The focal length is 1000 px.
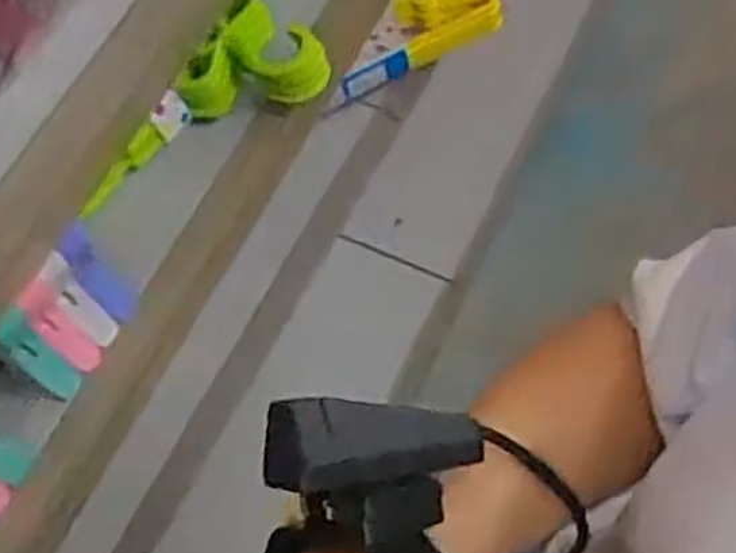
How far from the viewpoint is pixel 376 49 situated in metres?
1.141

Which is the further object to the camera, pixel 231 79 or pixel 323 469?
pixel 231 79

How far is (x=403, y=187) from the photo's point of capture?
208.9cm

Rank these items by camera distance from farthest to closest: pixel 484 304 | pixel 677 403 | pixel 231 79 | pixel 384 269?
pixel 484 304 → pixel 384 269 → pixel 231 79 → pixel 677 403

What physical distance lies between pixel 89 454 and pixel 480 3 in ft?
2.181

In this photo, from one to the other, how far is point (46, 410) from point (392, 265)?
806mm

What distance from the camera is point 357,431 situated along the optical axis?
0.328m

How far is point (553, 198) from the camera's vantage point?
2109mm

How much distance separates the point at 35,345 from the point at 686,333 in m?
0.508

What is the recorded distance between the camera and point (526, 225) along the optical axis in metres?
2.125

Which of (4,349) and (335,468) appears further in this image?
(4,349)

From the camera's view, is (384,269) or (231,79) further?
(384,269)

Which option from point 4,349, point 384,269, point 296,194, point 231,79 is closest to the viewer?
point 4,349

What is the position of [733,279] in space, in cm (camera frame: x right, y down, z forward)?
(13.6, 0.1, 37.0)

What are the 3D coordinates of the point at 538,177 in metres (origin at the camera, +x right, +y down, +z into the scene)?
(0.357, -0.206, 2.089)

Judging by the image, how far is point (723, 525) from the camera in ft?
1.029

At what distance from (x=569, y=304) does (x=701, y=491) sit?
1.889m

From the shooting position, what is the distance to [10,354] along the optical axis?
72.7 cm

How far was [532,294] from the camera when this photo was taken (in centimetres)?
217.1

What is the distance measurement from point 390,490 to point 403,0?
3.125ft

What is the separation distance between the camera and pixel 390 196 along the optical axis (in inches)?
81.58

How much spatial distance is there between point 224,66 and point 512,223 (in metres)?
1.332

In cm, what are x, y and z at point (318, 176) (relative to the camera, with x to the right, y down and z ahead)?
(-5.7, -11.4, 113.7)
